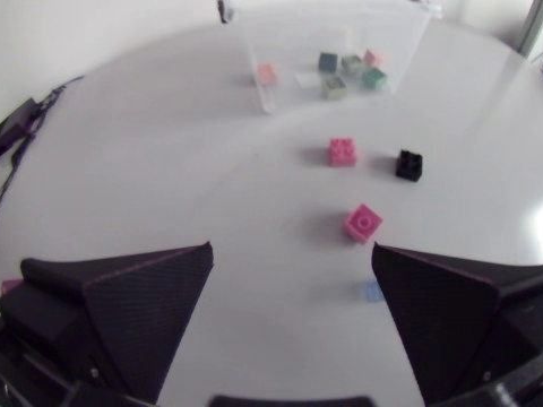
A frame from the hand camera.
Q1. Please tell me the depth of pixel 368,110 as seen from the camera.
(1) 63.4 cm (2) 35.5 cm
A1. (2)

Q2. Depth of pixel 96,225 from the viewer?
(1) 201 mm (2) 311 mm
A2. (2)

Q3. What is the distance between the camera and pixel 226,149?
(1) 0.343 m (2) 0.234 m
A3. (1)

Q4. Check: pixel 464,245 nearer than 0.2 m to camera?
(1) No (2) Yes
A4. (1)

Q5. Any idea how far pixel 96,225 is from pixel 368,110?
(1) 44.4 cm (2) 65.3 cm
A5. (1)

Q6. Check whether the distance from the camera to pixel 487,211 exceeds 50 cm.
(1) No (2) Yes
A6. (1)

